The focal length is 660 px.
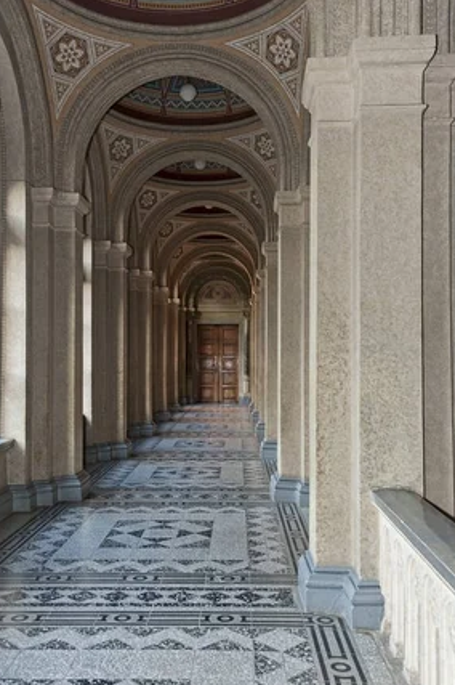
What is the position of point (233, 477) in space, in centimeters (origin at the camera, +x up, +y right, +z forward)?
(-203, 8, 1002)

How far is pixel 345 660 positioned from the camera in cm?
372

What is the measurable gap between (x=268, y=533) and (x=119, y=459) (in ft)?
18.1

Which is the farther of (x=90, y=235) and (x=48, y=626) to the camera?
(x=90, y=235)

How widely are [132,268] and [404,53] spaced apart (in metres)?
11.4

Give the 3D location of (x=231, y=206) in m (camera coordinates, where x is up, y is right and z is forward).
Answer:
(3.19, 0.09, 15.64)

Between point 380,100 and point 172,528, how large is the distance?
4.59 m

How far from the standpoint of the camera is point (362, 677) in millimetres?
3518

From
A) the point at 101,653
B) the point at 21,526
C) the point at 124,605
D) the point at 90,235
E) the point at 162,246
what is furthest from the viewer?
the point at 162,246

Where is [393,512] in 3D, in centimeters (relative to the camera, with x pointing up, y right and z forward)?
(-91, 89, 357)

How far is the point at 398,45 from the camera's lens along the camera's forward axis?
4.31m

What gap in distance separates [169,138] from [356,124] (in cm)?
788

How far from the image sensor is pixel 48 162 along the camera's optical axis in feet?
26.0

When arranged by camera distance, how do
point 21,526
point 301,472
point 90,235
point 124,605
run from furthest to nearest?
point 90,235 → point 301,472 → point 21,526 → point 124,605

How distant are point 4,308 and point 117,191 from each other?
4931mm

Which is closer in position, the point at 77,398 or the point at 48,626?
the point at 48,626

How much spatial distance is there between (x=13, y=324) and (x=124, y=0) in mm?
4283

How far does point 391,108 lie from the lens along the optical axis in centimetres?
432

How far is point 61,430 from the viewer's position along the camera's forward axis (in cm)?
807

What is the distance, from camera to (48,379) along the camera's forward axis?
7.89 meters

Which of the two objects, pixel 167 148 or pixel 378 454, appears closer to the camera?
pixel 378 454

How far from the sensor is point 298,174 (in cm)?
833

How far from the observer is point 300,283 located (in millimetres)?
8295
